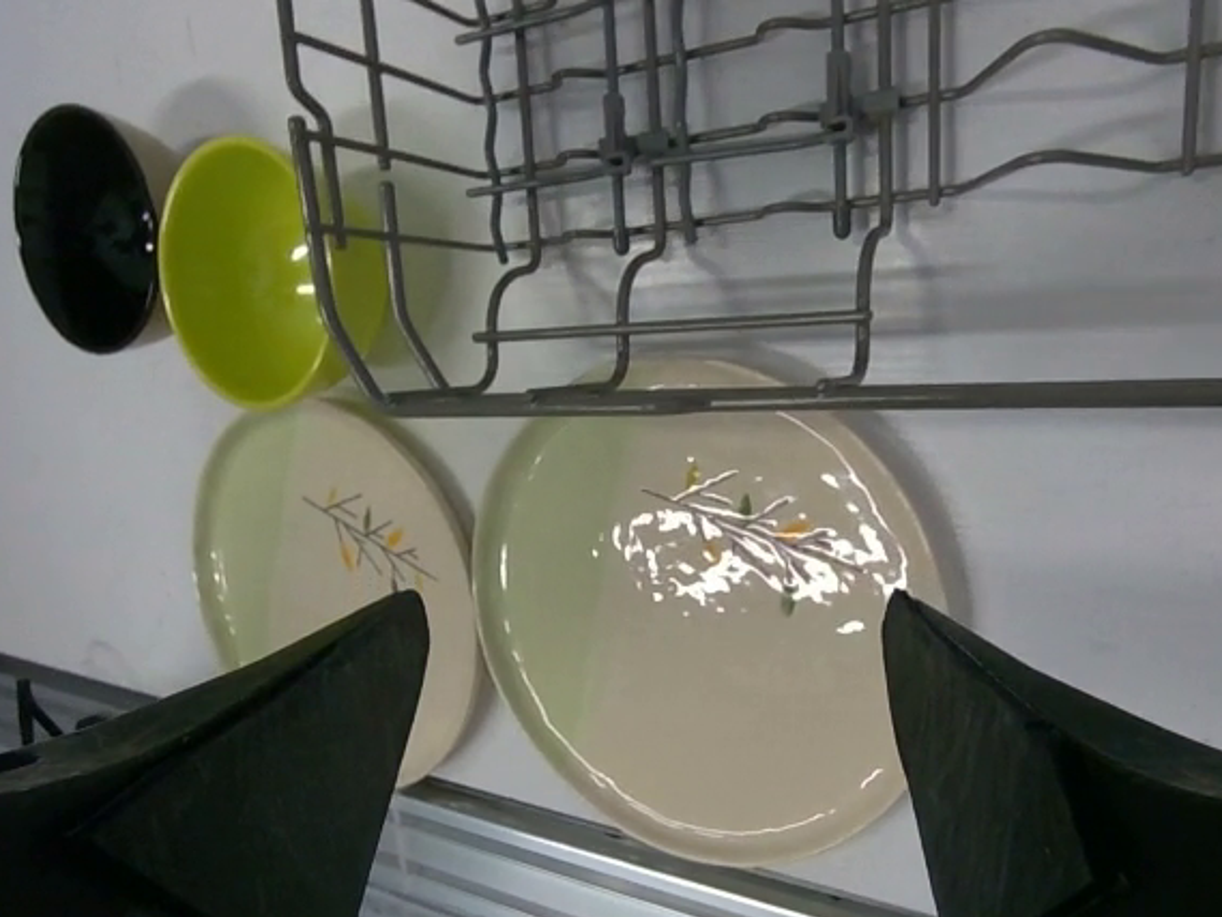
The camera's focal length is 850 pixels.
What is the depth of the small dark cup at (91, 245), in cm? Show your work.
Physical size ≈ 10.9 cm
Opposite edges: (85, 348), (99, 114)
Size in the image = √((99 − 85)² + (348 − 114)²) = 234 px
Distance from the camera = focal length × physical size ÷ size in the image = 850 × 10.9 ÷ 234 = 39.6 cm
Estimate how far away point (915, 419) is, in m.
0.293
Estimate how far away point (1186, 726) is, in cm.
27.3
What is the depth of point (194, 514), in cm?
47.4
